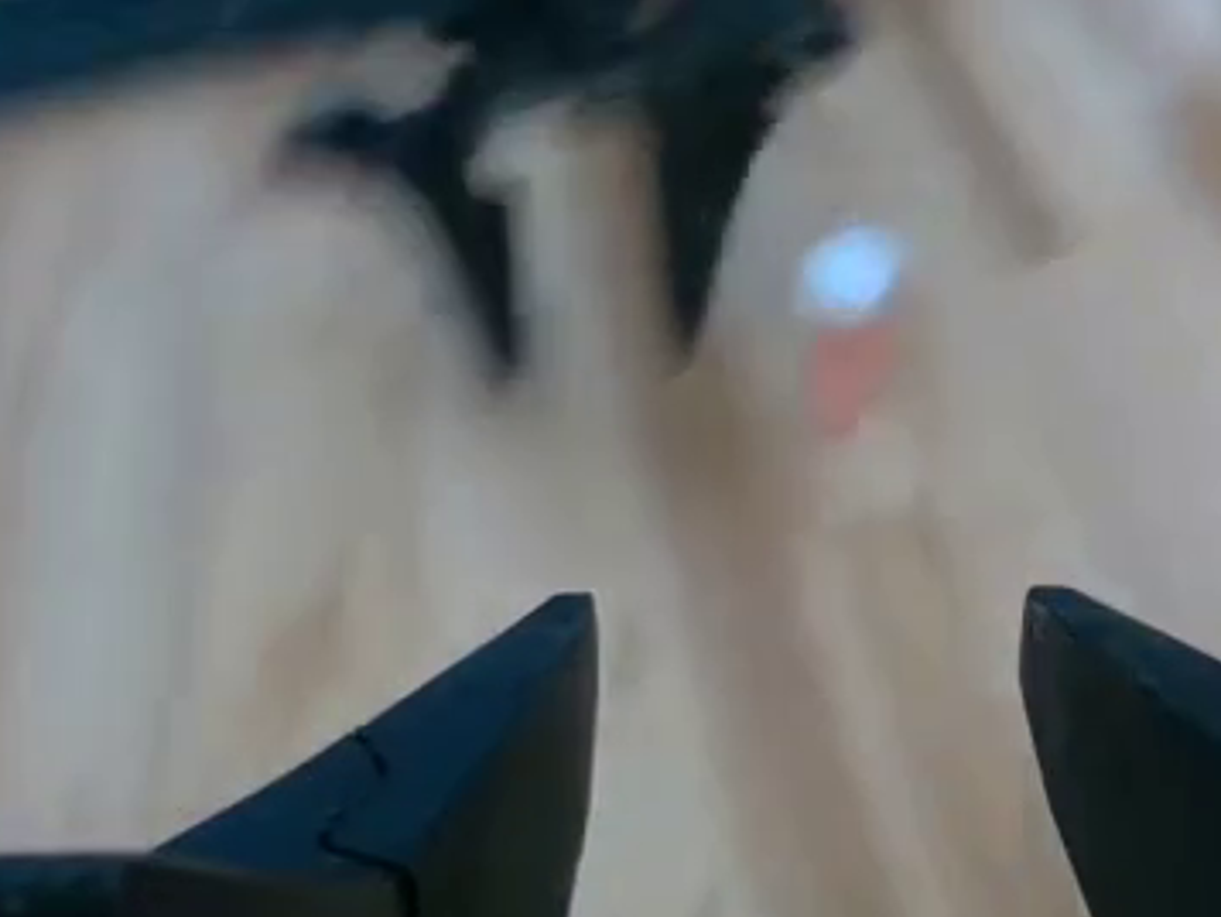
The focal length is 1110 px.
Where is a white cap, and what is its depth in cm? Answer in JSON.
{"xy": [849, 268], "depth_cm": 31.4}
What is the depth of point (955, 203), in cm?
41.0
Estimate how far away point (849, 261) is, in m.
0.32
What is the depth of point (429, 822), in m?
0.06
